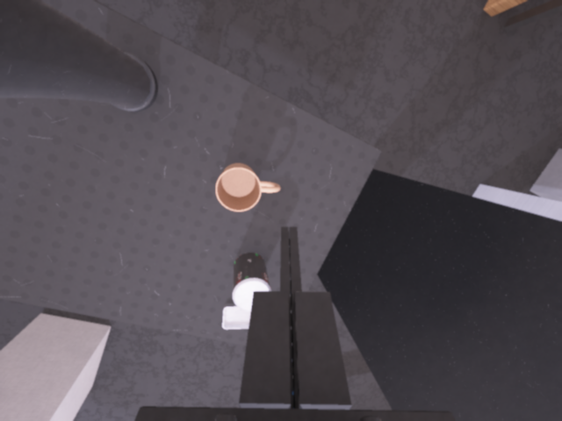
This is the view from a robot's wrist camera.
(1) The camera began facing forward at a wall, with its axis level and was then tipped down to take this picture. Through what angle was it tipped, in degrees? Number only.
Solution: 69
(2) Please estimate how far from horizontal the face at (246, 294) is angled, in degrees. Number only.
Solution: 0
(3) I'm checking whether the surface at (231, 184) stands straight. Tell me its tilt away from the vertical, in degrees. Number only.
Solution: 90
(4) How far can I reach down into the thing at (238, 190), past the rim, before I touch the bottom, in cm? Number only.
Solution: 8.3
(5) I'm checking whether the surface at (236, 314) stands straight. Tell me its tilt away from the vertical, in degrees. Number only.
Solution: 90
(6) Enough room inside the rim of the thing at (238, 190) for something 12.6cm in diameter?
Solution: Nope
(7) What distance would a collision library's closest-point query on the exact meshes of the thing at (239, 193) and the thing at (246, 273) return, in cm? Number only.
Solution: 12.8
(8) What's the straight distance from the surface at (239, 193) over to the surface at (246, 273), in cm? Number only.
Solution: 16.3
